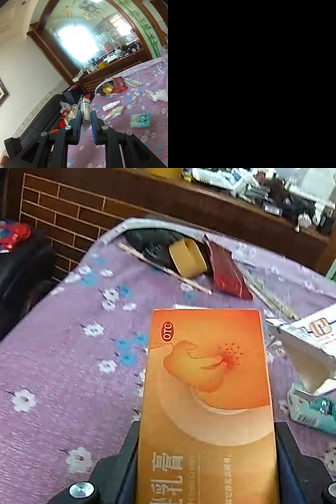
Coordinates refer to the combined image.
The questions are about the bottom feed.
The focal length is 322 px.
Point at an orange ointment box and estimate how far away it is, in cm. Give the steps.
Location: (207, 423)
Opposite edges: (137, 445), (275, 440)
Span in the image = √((275 − 137)² + (445 − 440)²) = 138 px
Actual span ≈ 4.4 cm
Depth = focal length × actual span ÷ span in the image = 322 × 4.4 ÷ 138 = 10.3 cm
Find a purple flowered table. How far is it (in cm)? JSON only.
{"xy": [40, 386], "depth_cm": 28.4}
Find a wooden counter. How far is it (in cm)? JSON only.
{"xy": [166, 204], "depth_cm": 87.4}
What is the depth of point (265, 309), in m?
0.572
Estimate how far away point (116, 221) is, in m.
0.926
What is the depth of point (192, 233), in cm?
64.5
